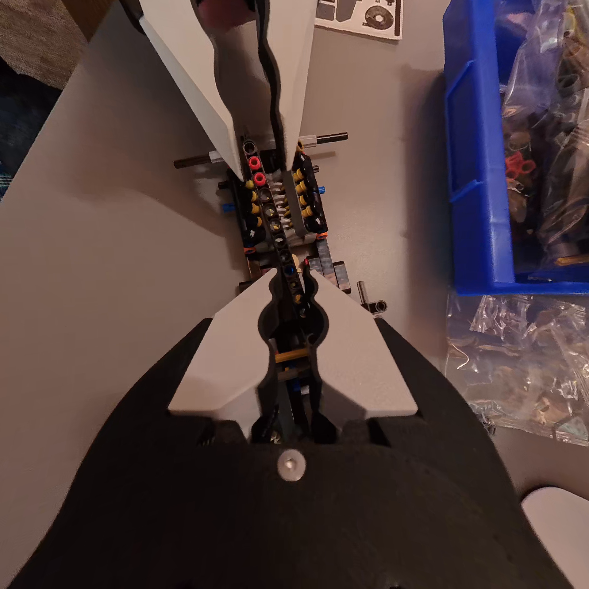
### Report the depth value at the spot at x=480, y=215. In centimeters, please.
roughly 14.0 cm

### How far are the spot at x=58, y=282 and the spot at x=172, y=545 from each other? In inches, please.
roughly 7.3 in

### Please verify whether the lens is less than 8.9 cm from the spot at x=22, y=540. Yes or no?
no

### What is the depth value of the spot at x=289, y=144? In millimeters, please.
roughly 125 mm

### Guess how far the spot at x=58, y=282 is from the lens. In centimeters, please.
roughly 15.9 cm

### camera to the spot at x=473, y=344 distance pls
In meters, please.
roughly 0.176 m

